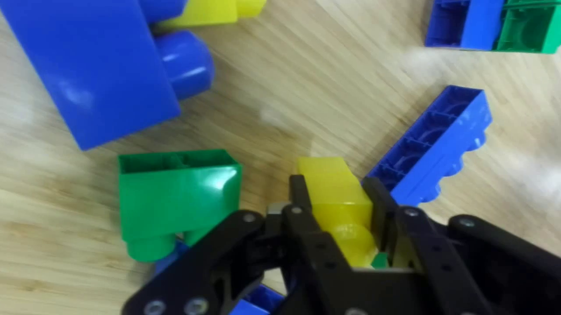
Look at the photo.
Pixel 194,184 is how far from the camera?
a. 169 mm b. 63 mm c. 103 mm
a
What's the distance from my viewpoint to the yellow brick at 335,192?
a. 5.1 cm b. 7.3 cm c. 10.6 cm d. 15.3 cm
d
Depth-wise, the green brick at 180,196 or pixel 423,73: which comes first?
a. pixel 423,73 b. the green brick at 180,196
b
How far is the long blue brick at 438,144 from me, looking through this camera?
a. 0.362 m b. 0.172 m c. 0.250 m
c
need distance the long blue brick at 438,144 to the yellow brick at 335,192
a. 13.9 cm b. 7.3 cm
a
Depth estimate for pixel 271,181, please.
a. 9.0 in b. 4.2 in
a
